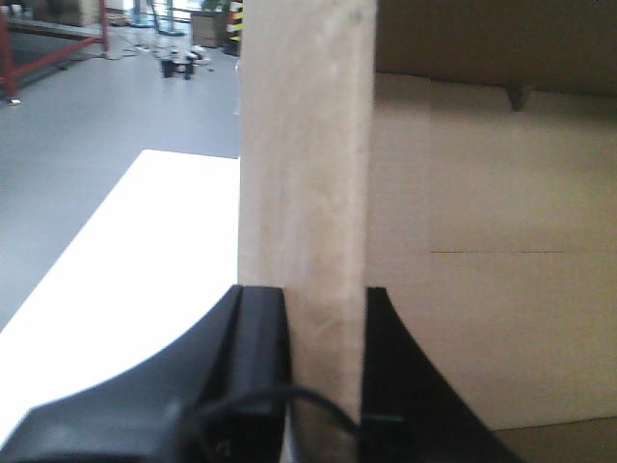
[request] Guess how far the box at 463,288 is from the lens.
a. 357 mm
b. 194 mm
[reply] a.
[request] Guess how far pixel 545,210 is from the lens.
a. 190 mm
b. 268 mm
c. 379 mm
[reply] c.
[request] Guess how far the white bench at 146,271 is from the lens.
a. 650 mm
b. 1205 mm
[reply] a.
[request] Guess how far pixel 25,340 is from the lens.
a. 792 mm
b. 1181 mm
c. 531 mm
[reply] c.
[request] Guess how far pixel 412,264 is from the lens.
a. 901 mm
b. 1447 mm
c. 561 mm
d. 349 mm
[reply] d.
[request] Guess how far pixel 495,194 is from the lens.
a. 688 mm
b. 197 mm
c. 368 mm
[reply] c.
